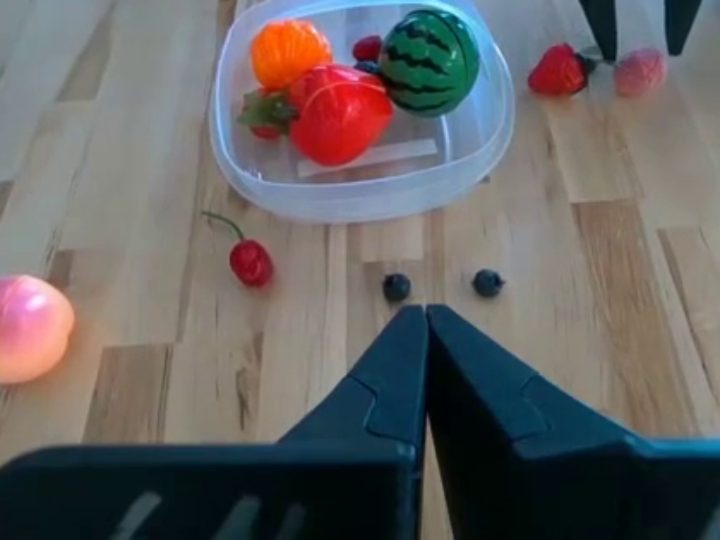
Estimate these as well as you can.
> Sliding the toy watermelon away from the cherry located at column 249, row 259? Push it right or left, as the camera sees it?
right
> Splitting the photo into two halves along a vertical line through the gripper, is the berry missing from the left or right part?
left
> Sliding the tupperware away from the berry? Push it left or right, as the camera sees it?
left
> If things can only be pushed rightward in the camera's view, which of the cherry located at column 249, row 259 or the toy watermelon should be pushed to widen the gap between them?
the toy watermelon
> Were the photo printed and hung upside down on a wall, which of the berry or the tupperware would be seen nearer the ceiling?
the tupperware
